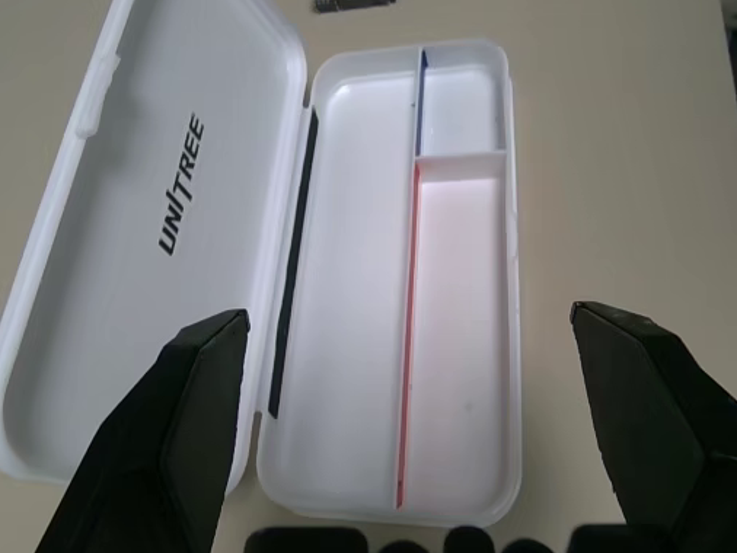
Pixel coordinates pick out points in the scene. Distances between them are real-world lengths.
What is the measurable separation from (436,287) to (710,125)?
0.416 feet

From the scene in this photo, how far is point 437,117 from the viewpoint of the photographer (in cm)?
25.5

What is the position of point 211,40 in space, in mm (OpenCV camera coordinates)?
(-58, -88, 217)

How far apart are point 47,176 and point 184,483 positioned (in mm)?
248

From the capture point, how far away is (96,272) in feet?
0.52

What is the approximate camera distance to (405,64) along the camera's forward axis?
0.27 meters

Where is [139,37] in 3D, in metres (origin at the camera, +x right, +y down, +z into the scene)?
(-0.072, -0.075, 0.183)

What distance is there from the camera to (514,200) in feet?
0.74

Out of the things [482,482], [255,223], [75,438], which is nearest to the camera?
[75,438]

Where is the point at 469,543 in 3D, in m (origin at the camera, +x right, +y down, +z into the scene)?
(0.012, 0.031, 0.064)

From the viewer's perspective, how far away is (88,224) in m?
0.16

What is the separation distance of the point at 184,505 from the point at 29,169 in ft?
0.85

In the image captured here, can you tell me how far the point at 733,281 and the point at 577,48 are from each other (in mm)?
124

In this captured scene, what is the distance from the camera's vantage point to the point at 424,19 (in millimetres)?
288

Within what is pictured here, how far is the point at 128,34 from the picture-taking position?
0.578 feet

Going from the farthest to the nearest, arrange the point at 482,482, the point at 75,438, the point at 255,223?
the point at 255,223 > the point at 482,482 > the point at 75,438

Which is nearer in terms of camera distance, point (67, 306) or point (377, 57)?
point (67, 306)

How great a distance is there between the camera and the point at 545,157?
0.24 m

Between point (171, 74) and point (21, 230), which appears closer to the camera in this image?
point (171, 74)

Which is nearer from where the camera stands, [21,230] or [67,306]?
[67,306]

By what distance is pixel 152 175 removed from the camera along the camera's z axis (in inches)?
7.20

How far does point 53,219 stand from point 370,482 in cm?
12.4

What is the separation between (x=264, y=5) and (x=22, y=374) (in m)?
0.18
